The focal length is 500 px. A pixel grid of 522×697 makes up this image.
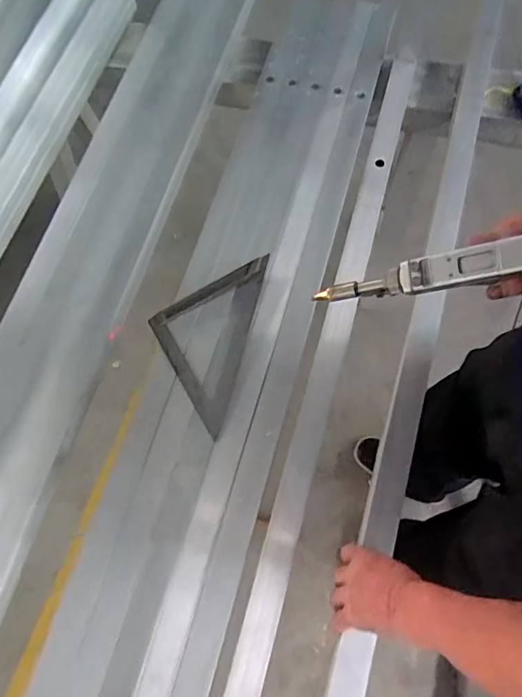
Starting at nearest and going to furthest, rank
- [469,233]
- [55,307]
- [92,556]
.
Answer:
[92,556] < [55,307] < [469,233]

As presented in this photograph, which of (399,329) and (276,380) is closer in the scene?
(276,380)

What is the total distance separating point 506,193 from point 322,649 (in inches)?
42.52

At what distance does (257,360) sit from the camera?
27.87 inches

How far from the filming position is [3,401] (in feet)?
2.23

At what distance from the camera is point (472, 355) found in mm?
700

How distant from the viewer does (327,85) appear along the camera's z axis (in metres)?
0.91

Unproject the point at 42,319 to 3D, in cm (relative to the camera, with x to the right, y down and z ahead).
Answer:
(-32.1, -4.2, 73.5)

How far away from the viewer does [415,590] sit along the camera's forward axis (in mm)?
498

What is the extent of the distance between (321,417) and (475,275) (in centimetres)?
30.0

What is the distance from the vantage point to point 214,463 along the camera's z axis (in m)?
0.67

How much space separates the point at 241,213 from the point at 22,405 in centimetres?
43.3

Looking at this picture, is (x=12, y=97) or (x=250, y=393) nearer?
(x=250, y=393)

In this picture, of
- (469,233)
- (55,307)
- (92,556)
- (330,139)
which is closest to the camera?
(92,556)

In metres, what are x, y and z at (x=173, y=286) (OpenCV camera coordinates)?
(-0.276, -0.194, 1.589)

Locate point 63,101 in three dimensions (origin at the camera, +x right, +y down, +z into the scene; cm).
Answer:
(-38.5, -48.1, 99.2)

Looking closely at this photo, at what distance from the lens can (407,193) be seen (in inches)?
45.03

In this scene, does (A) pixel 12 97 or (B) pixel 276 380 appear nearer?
(B) pixel 276 380

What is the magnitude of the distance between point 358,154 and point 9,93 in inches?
23.81

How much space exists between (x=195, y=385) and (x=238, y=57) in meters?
0.65

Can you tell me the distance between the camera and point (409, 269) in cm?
49.8

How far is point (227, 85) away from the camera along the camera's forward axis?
95.8cm

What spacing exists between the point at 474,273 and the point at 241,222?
424mm
